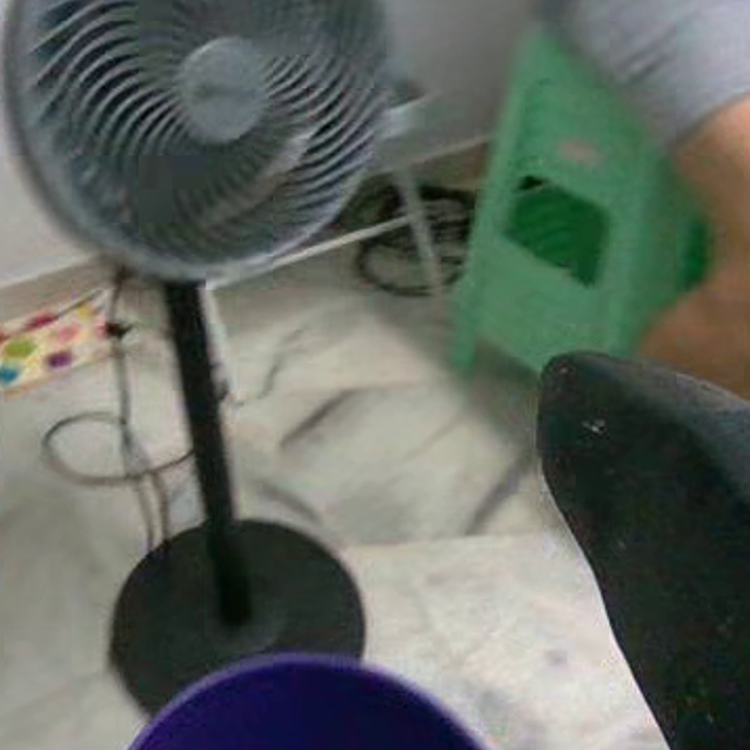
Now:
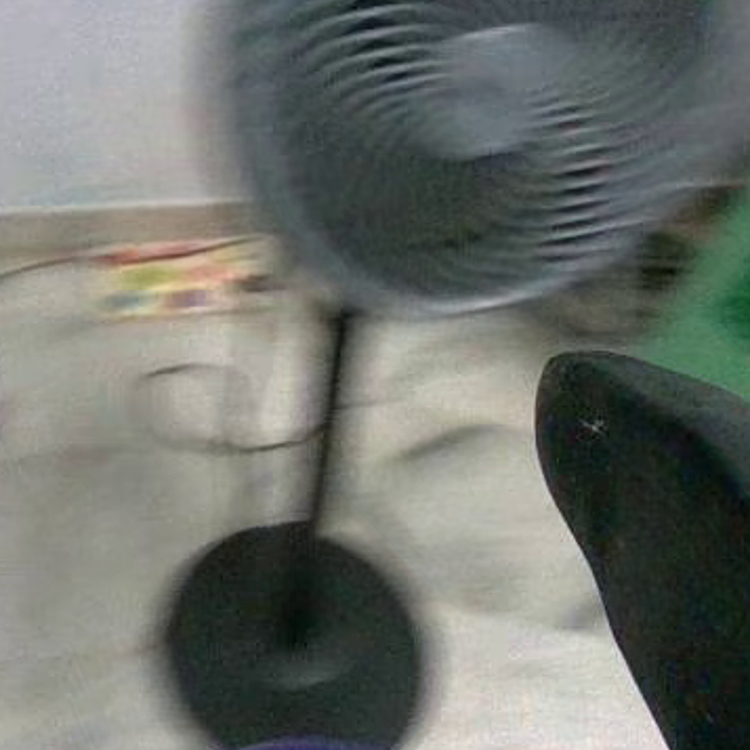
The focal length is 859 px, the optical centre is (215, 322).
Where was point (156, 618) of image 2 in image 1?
[110, 638]
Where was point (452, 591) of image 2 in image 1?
[363, 534]
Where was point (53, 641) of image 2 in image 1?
[21, 688]
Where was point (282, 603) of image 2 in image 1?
[218, 580]
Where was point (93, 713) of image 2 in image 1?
[77, 737]
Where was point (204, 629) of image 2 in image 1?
[156, 631]
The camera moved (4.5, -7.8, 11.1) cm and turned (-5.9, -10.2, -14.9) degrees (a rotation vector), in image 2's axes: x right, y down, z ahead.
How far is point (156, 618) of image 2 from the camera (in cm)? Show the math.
In image 1: (110, 638)
Lens distortion: small
With the camera's turn undone = (110, 638) rotated by (5.9, 10.2, 14.9) degrees = (200, 522)
Disparity in y = 522 − 618 = -96 px
Pixels from centre = 522 − 322 = 200 px
Depth = (focal length × move down − pixels from centre × move ahead) ÷ disparity = (859 × (-7.8) − 200 × 11.1) ÷ (-96) = (-6700.2 − 2220) ÷ (-96) = -8920.2 ÷ (-96) = 92.9 cm
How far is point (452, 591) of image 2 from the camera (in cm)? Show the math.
In image 1: (363, 534)
Lens distortion: small
With the camera's turn undone = (363, 534) rotated by (5.9, 10.2, 14.9) degrees = (470, 501)
Disparity in y = 501 − 591 = -90 px
Pixels from centre = 501 − 322 = 179 px
Depth = (focal length × move down − pixels from centre × move ahead) ÷ disparity = (859 × (-7.8) − 179 × 11.1) ÷ (-90) = (-6700.2 − 1986.9) ÷ (-90) = -8687.1 ÷ (-90) = 96.5 cm
